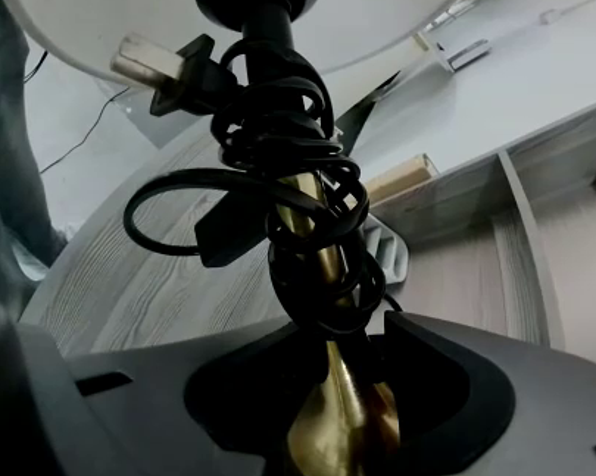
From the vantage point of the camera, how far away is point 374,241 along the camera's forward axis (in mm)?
397

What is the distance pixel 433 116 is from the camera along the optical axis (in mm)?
667

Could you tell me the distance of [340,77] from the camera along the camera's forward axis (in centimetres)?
75.0

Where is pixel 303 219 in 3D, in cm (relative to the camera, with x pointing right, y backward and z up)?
(0.2, -8.2, 0.7)

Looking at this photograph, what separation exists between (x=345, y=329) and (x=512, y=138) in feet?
1.86

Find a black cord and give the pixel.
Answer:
(286, 178)

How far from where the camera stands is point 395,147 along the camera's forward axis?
2.535 ft

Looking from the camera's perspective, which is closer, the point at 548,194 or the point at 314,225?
the point at 314,225

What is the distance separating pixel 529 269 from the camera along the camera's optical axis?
7.79 inches

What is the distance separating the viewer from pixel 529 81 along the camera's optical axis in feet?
1.04

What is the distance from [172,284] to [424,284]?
1.280 ft

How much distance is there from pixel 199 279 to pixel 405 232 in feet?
1.20

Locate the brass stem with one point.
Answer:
(330,413)

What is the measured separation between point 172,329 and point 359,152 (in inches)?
42.42

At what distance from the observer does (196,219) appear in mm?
328

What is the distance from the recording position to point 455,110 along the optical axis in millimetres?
565

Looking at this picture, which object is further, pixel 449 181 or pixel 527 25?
pixel 527 25

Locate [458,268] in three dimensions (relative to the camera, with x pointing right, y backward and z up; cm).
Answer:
(26.1, -31.0, -6.1)

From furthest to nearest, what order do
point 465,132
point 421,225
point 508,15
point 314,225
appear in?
point 508,15 → point 465,132 → point 421,225 → point 314,225
